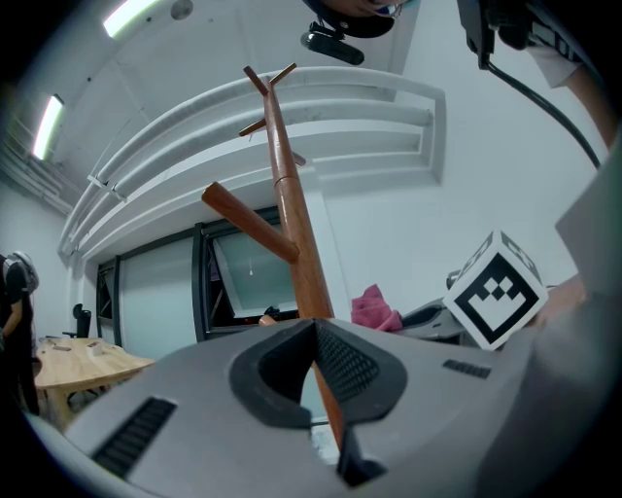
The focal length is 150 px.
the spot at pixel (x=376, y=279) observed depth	25.5 in
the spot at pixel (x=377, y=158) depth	31.5 in
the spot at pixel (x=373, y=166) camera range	31.0 in
